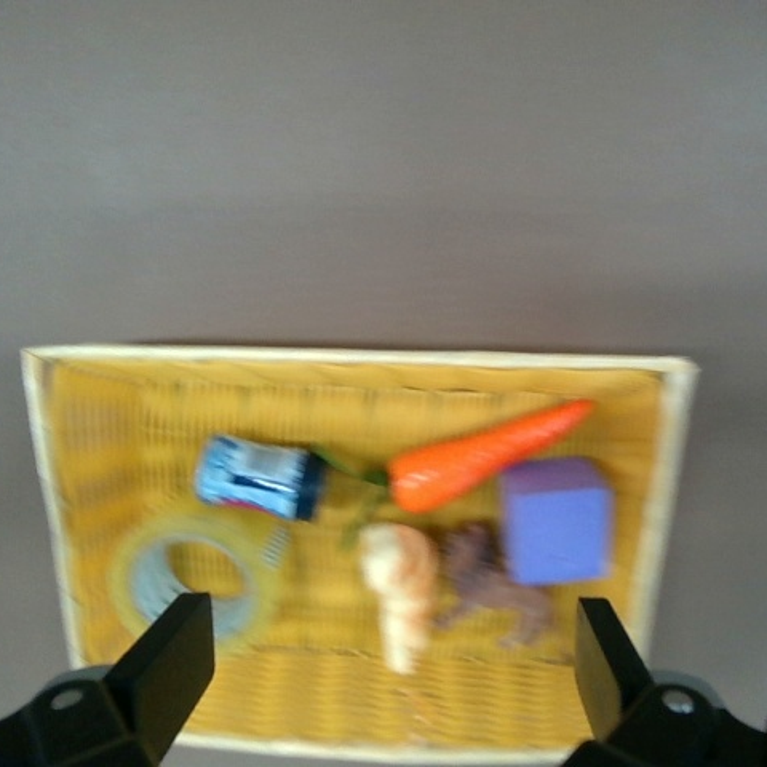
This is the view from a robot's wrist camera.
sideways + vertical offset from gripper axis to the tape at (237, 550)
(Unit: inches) left: 4.7 in, down: 2.9 in
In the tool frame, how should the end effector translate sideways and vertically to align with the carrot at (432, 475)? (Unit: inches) right: 0.3 in, down: 1.1 in
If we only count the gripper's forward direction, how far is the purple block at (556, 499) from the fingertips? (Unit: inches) around 8.6 in
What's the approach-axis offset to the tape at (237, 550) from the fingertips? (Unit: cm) around 23.2 cm
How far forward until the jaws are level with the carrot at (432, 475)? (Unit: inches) around 9.5 in
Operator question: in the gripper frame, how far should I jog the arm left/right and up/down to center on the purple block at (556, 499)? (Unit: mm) right: 85 mm, down: 37 mm
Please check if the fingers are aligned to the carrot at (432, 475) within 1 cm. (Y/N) N
